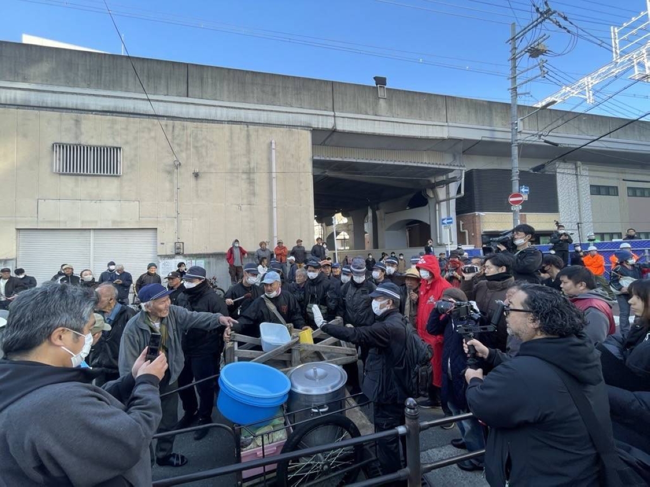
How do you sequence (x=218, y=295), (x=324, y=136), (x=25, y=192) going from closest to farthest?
(x=218, y=295)
(x=25, y=192)
(x=324, y=136)

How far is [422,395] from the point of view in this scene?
354 cm

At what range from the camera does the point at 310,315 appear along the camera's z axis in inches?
235

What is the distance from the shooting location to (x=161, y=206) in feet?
44.3

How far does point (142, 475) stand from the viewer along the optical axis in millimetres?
1392

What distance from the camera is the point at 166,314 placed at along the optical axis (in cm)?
336

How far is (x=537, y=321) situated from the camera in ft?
5.74

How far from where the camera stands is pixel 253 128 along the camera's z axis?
14922 mm

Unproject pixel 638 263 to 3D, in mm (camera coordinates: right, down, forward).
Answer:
(7815, 507, 8367)

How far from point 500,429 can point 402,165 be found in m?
18.4

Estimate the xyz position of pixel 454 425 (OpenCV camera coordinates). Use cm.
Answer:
(161, 226, 416)

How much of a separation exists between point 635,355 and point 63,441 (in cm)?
289

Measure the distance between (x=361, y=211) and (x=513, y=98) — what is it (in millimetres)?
18235

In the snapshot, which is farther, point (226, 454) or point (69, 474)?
point (226, 454)

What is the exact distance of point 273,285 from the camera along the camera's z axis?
4855 millimetres

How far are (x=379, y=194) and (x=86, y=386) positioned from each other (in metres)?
27.3

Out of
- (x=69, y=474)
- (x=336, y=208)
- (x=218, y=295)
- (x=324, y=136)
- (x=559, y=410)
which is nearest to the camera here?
(x=69, y=474)

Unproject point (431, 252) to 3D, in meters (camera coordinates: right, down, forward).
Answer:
(6.08, 0.54, 19.08)

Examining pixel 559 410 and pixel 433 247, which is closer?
pixel 559 410

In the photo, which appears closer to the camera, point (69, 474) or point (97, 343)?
point (69, 474)

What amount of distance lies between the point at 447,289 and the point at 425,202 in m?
21.0

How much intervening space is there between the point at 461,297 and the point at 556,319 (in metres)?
1.94

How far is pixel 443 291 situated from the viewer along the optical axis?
4004 millimetres
